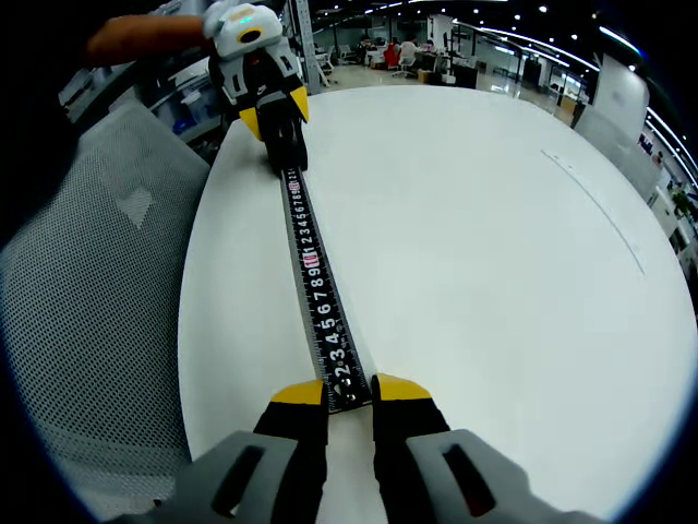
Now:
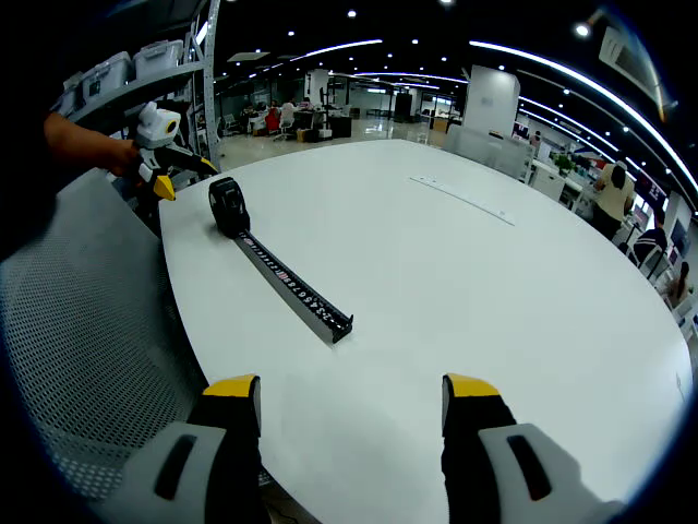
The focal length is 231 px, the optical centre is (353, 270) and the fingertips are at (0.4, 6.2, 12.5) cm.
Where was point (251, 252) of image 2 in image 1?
[289, 204]
